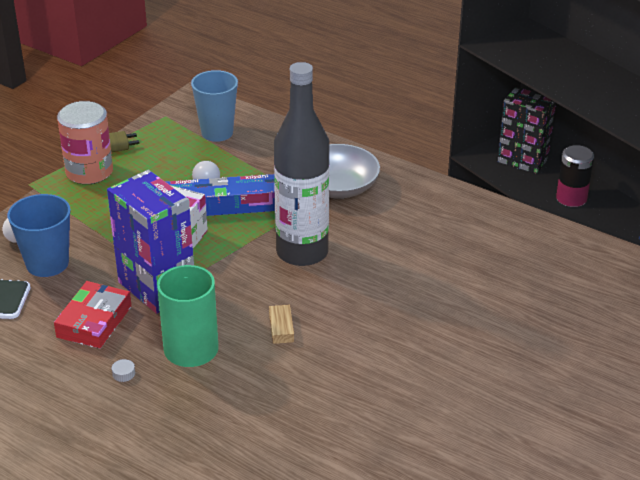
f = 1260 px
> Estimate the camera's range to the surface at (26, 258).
Approximately 5.7 ft
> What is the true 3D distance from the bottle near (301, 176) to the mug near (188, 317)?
Approximately 0.9 ft
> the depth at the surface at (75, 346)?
Approximately 5.4 ft
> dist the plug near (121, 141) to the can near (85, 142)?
Approximately 0.4 ft
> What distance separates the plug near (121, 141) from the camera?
Approximately 6.6 ft
